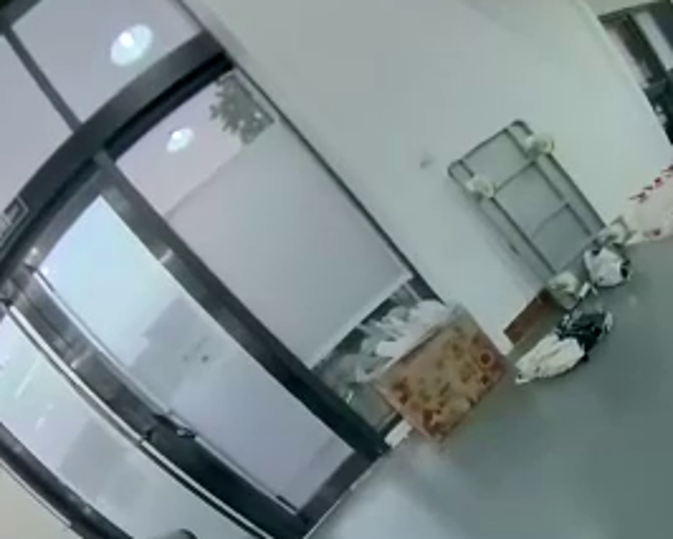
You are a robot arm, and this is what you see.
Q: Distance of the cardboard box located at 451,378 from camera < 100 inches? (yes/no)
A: yes
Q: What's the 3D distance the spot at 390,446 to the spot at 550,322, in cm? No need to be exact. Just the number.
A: 127
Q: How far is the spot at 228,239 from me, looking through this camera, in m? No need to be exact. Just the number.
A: 2.43
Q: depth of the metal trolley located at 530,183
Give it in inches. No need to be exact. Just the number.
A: 87
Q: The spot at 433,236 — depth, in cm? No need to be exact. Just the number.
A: 223
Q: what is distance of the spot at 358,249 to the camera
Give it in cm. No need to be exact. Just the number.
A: 249
